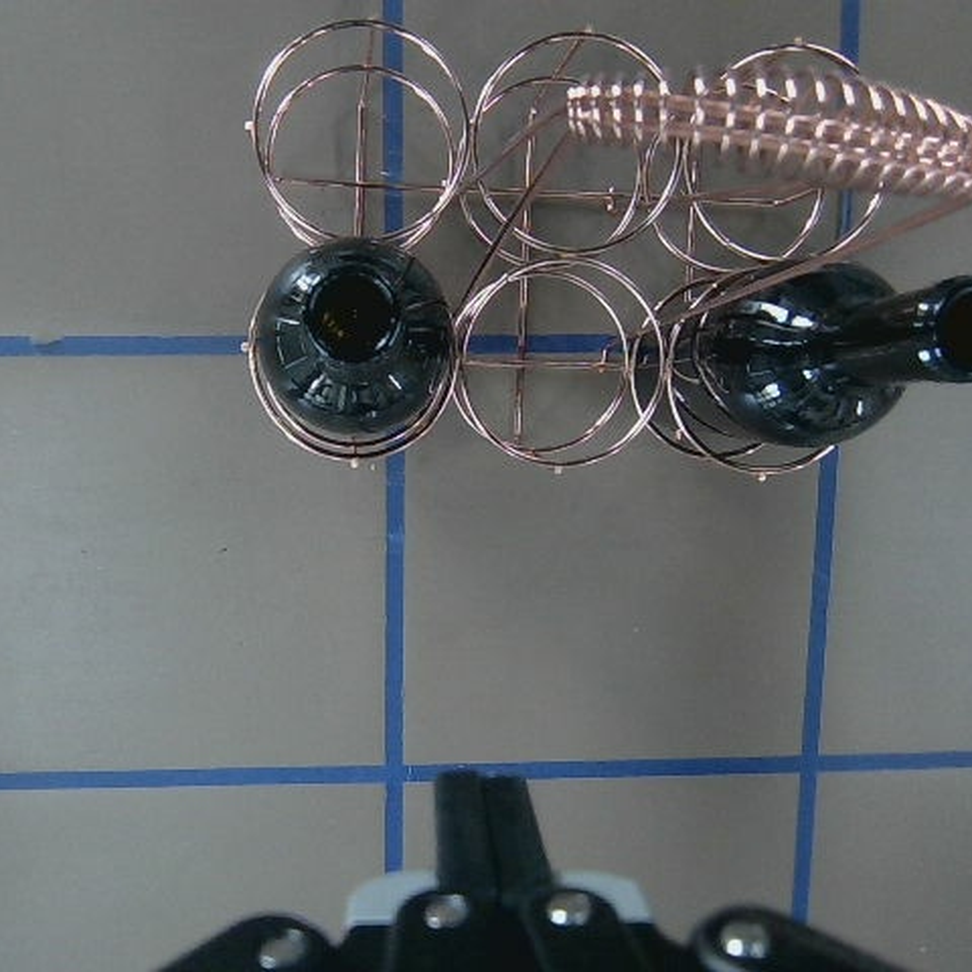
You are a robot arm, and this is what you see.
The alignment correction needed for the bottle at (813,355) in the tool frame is 13 cm to the right and 9 cm up.
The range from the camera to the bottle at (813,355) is 32 cm.
